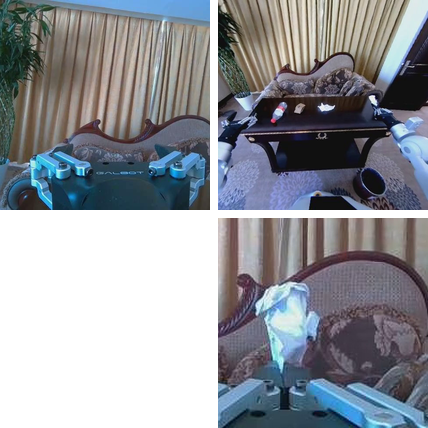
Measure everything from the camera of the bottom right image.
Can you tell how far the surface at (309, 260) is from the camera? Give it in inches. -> 93.2
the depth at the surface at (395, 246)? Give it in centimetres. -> 241.9
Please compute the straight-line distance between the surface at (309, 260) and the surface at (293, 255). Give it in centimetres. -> 9.5
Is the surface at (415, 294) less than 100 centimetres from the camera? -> No.
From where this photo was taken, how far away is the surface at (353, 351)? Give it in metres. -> 1.586
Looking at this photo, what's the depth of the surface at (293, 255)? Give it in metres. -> 2.344
